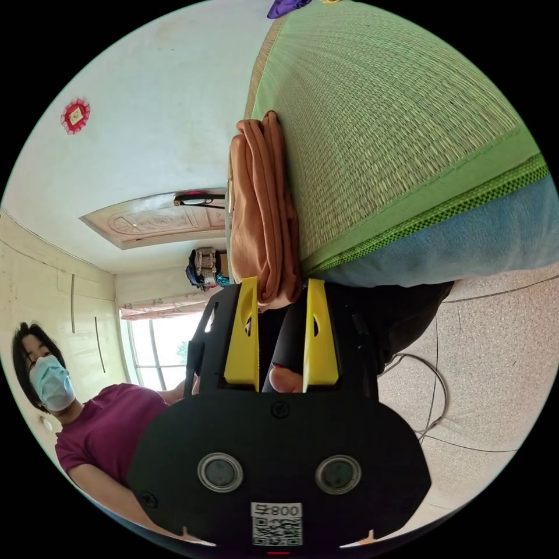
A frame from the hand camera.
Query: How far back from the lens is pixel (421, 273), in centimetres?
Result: 10.4
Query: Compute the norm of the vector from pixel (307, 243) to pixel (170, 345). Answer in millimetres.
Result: 3796
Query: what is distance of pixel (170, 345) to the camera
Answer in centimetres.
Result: 279.9
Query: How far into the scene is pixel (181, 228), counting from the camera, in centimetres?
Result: 178.1
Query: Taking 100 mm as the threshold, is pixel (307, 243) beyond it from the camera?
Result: yep
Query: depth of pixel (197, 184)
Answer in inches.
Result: 42.7
